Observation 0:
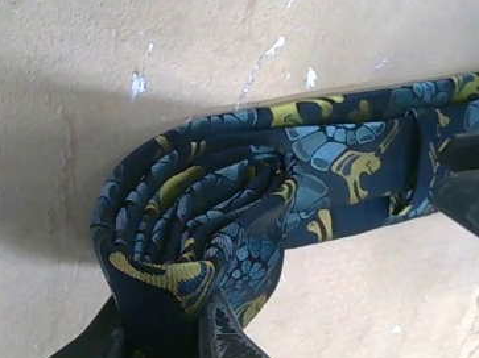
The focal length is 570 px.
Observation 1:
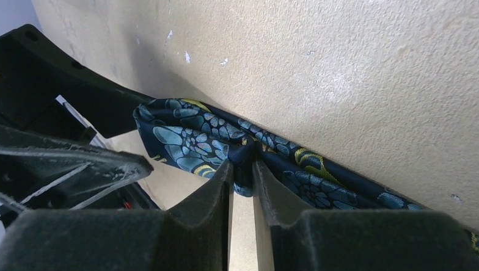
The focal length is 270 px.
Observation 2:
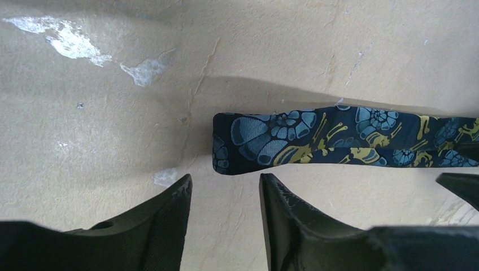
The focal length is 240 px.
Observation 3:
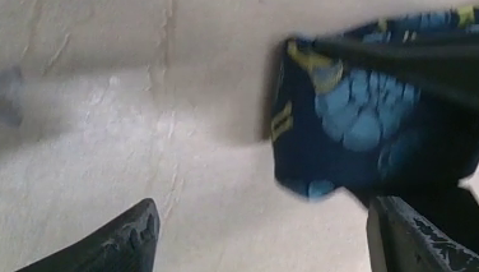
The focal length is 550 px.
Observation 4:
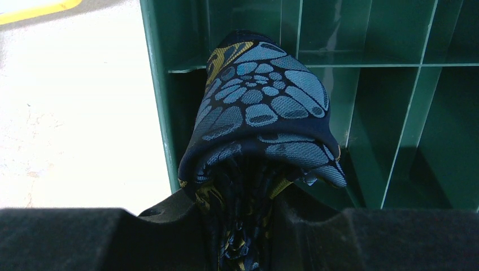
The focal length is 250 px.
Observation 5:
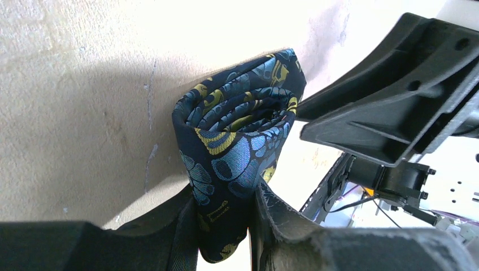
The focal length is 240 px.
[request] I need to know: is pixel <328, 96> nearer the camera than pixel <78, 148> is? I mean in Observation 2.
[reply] no
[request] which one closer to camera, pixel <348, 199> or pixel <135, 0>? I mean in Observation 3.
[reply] pixel <135, 0>
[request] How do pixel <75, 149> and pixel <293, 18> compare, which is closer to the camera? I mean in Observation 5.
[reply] pixel <75, 149>
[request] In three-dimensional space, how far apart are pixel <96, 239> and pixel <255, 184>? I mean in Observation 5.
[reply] about 8.0 centimetres
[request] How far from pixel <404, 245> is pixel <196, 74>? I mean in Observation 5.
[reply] about 13.4 centimetres
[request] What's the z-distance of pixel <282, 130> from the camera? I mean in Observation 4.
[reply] about 7.3 centimetres
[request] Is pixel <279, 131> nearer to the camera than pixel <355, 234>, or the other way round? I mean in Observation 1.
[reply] pixel <355, 234>
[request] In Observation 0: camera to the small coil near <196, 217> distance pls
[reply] about 16.0 centimetres
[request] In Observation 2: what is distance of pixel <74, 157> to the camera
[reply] about 13.9 centimetres
